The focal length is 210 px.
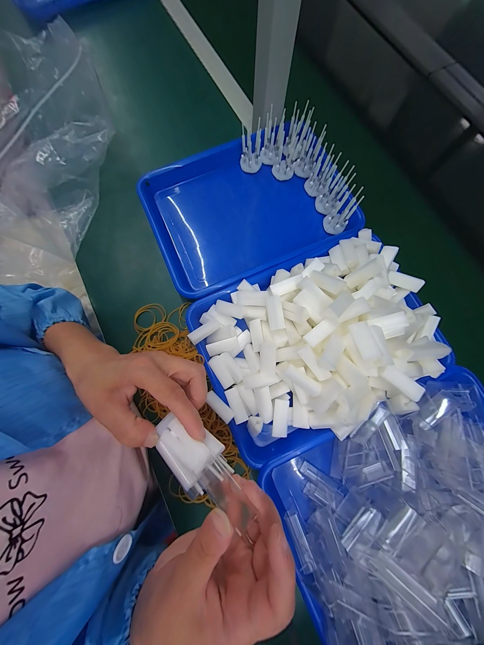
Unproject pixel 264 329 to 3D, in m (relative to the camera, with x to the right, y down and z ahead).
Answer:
(0.032, 0.010, 0.309)

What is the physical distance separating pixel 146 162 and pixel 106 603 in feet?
2.15

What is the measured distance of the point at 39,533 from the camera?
0.16 m

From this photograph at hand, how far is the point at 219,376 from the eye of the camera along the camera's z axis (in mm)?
299

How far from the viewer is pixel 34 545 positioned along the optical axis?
159 millimetres

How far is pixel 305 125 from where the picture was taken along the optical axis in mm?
355

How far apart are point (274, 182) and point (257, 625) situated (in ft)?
1.71

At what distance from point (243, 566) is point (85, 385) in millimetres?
192

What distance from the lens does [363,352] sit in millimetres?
238

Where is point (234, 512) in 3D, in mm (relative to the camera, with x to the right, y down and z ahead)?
(-6, 154, 172)

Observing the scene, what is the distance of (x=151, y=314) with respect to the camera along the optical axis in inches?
13.56

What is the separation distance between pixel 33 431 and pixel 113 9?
36.55 inches

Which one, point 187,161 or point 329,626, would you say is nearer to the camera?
point 329,626

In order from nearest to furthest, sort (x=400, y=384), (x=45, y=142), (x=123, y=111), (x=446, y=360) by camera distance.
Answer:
(x=400, y=384)
(x=446, y=360)
(x=45, y=142)
(x=123, y=111)

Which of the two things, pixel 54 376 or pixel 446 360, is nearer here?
pixel 54 376

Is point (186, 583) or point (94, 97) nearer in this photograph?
point (186, 583)

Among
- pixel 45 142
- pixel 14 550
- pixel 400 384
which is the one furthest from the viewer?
pixel 45 142

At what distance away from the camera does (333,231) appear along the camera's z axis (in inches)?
14.49

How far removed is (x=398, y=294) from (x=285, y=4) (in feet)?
1.32

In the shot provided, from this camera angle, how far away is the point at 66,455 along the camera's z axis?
7.61 inches

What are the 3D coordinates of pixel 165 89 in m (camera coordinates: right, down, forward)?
(-0.173, -0.526, 0.478)

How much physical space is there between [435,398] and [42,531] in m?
0.41

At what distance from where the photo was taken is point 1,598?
0.454 ft
